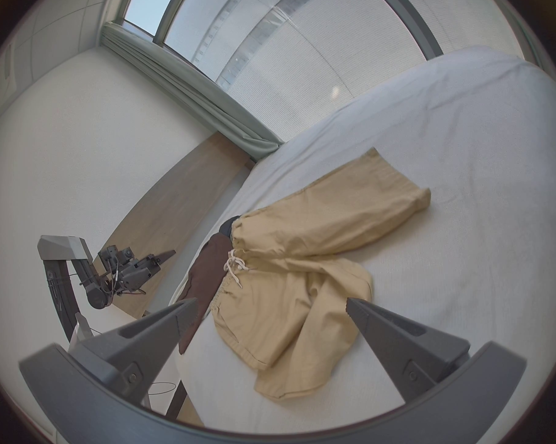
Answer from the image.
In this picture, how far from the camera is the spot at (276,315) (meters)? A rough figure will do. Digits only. 0.24
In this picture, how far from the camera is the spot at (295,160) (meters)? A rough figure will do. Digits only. 0.68
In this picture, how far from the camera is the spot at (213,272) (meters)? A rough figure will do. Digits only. 0.46
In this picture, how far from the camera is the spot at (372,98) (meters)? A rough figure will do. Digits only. 0.56
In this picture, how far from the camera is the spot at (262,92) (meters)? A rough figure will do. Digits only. 0.99
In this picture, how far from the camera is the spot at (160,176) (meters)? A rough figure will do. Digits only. 0.89
